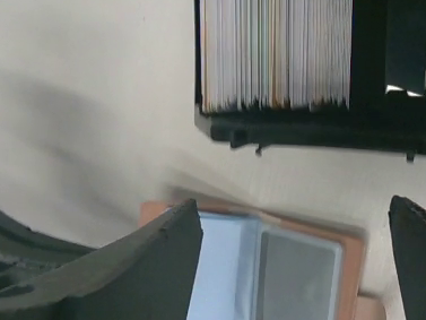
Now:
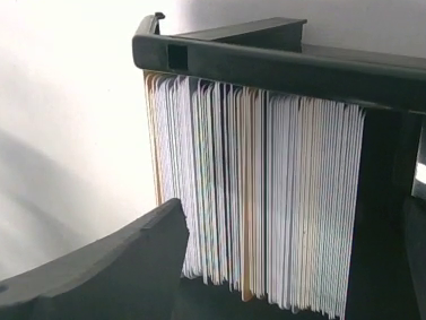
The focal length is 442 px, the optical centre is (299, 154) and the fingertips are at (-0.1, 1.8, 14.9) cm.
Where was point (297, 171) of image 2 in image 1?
out of view
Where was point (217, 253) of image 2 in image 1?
[250, 74]
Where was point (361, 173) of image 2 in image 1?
out of view
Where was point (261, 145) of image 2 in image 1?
out of view
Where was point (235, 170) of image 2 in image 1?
[266, 2]
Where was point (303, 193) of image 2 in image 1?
[316, 4]
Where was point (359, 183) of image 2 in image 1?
out of view
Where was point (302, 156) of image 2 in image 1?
out of view
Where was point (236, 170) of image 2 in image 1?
[267, 1]
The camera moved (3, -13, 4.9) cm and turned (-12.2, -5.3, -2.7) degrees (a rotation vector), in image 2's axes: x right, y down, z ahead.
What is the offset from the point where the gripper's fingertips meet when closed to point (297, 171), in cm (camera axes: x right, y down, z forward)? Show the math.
In image 1: out of view, so can't triangulate
Depth ~ 14.2 cm
Right of the camera = (x - centre x) * depth / focal length = (297 - 299) * 14.2 / 442 = -0.1 cm
Down from the camera = (y - centre y) * depth / focal length = (171 - 154) * 14.2 / 442 = 0.5 cm
Offset = (right, down, depth) - fingertips = (-0.1, 0.5, 14.2) - (-0.1, 1.8, 14.9) = (0.0, -1.3, -0.7) cm
Between the fingers? maybe
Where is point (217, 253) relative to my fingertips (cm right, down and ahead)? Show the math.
In image 1: (250, 74)
Lens distortion: small
With the camera's turn undone = (250, 74) rotated by (12.2, 5.3, 2.7) degrees = (296, -29)
Shift in y = -29 - 253 = -282 px
Pixels from centre = -29 - 154 = -183 px
Depth = (focal length * move down - pixels from centre * move ahead) / shift = (442 * (-13) - (-183) * 4.9) / (-282) = (-5746 - (-896.7)) / (-282) = -4849.3 / (-282) = 17.2 cm
Right of the camera = (x - centre x) * depth / focal length = (217 - 299) * 17.2 / 442 = -3.2 cm
Down from the camera = (y - centre y) * depth / focal length = (253 - 154) * 17.2 / 442 = 3.9 cm
Offset = (right, down, depth) - fingertips = (-3.2, 3.9, 17.2) - (-0.1, 1.8, 14.9) = (-3.1, 2.1, 2.3) cm
Between the fingers? no
